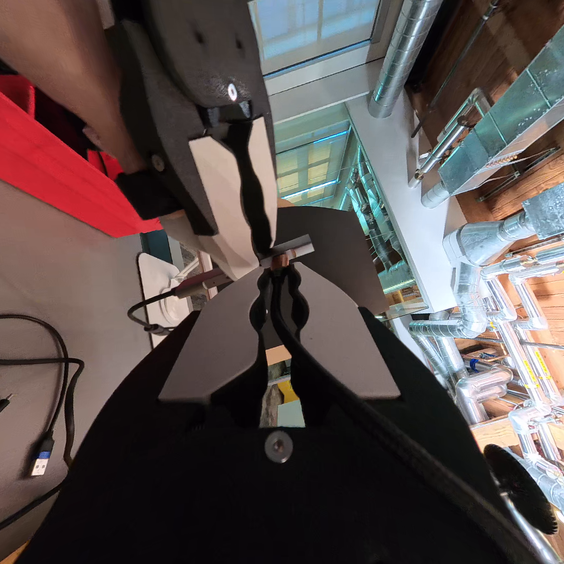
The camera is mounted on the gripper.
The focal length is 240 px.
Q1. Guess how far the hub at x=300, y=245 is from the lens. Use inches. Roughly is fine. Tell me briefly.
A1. It's roughly 6 in from the lens.

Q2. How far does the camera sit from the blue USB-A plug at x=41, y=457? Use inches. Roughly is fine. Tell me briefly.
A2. Approximately 9 in.

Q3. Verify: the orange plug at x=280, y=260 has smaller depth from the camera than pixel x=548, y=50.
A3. Yes.

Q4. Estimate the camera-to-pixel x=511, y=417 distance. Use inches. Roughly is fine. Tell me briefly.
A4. Roughly 87 in.

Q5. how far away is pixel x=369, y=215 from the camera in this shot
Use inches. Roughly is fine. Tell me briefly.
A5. 175 in, roughly.

